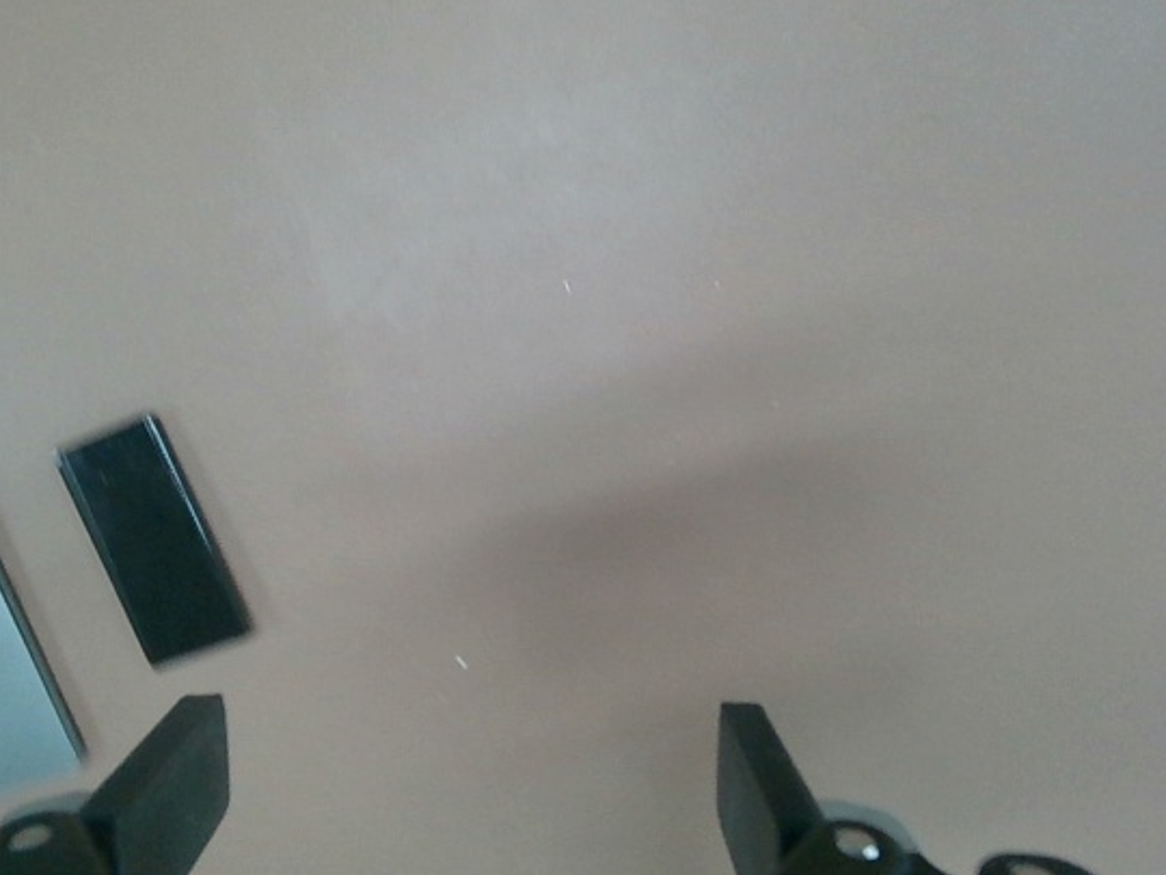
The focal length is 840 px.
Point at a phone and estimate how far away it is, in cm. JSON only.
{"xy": [156, 541], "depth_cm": 53.5}
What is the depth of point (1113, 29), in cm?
46.5
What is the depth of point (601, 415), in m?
0.515
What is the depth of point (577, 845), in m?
0.561
